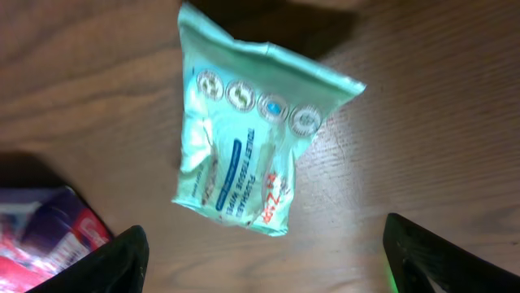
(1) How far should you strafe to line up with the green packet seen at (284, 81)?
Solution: right by 1.2cm
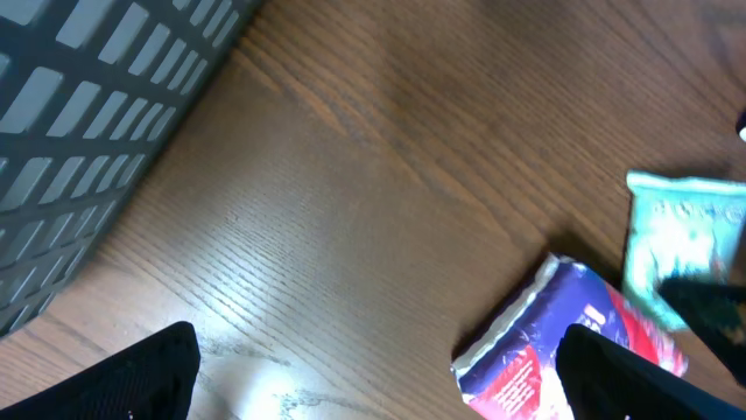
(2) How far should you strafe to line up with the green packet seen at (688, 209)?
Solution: right by 26.4cm
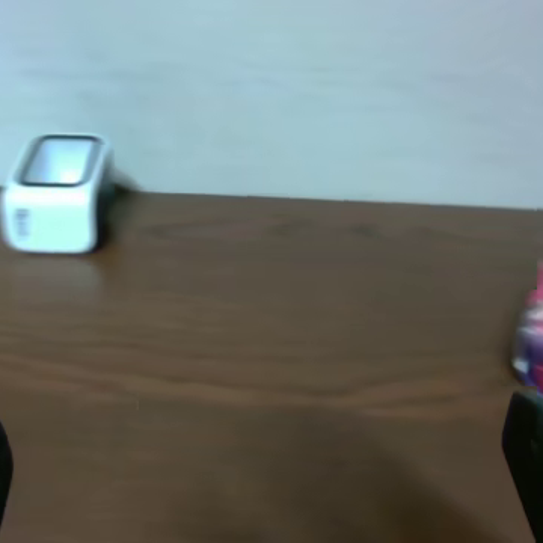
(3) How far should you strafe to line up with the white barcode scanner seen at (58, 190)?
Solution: left by 17.5cm
